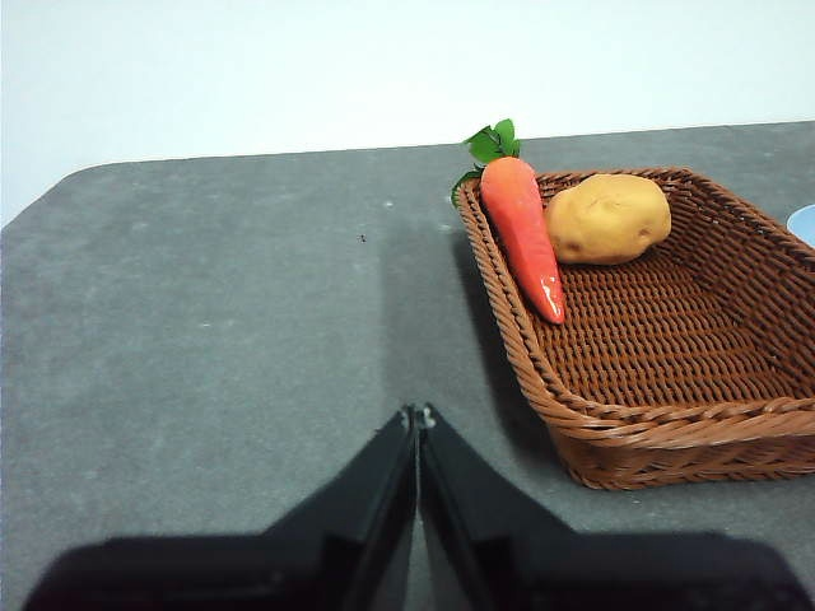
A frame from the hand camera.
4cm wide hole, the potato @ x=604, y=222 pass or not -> No
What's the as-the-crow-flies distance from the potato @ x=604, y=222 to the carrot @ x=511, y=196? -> About 6.5cm
